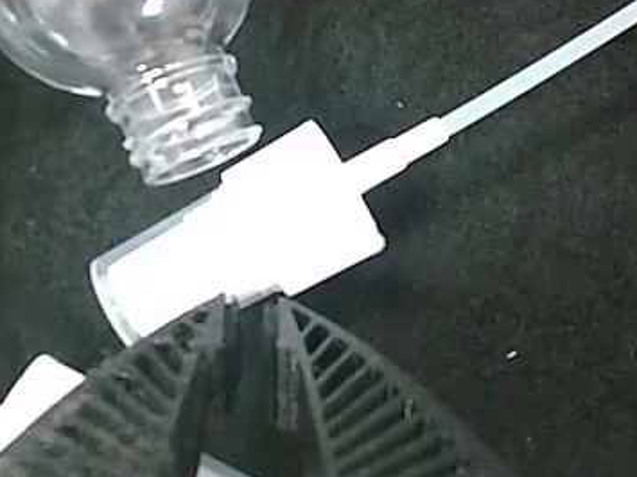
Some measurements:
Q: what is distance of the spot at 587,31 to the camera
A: 15.8 centimeters
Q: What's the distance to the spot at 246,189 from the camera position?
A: 14.6 centimeters
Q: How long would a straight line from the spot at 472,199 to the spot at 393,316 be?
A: 2.8 centimeters
